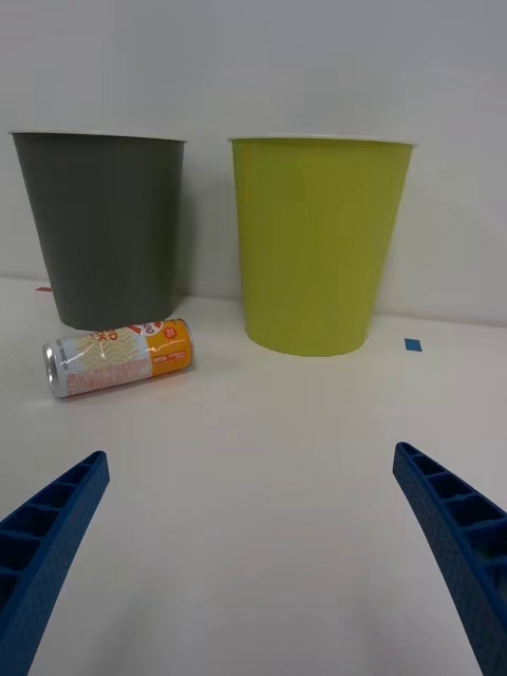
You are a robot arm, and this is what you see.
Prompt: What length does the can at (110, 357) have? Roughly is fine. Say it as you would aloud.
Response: One hundred thirty-five millimetres.

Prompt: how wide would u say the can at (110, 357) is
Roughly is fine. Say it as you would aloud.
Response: Fifty-one millimetres.

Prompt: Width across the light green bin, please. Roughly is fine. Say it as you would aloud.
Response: One hundred sixty-five millimetres.

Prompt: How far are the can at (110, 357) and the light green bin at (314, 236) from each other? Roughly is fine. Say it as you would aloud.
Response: Two hundred twenty-nine millimetres.

